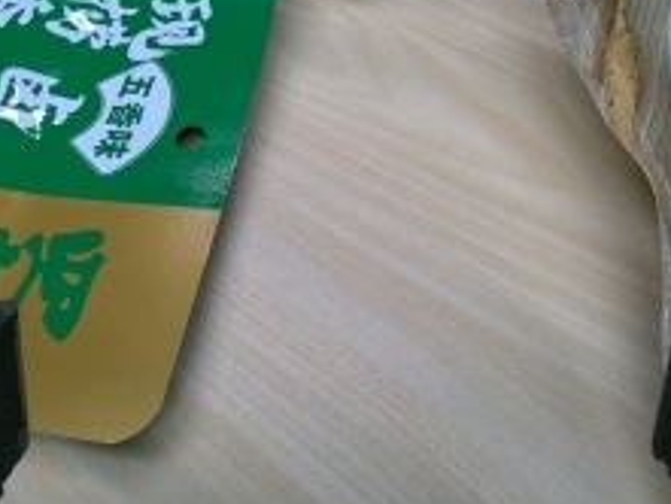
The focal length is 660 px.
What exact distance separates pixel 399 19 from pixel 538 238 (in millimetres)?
89

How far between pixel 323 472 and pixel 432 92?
113 millimetres

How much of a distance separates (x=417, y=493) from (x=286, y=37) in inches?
5.51

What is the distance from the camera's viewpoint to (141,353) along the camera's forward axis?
5.35 inches

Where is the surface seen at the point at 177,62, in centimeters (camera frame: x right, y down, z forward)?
(-4.5, -5.3, 18.3)

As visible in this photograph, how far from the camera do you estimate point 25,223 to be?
0.499 ft

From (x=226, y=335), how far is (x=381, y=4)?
0.414 ft

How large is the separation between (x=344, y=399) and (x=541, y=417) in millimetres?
40

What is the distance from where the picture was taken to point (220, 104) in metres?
0.18

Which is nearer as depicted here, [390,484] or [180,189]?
[390,484]

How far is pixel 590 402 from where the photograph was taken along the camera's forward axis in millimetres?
140

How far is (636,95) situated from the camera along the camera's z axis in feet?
0.54

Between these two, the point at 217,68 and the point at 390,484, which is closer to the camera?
the point at 390,484

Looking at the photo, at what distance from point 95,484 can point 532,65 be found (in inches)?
6.43

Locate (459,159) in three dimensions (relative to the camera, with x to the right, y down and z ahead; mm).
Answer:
(32, -24, 178)

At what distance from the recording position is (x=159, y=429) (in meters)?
0.13

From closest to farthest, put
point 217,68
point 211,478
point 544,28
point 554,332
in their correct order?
point 211,478 → point 554,332 → point 217,68 → point 544,28

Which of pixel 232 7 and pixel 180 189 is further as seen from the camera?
pixel 232 7

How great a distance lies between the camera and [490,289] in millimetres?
155

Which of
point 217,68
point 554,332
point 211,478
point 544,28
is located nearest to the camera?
point 211,478

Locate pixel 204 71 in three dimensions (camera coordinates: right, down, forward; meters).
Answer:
(-0.036, -0.050, 0.182)

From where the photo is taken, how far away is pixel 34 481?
0.12 metres

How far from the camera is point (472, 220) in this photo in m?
0.17
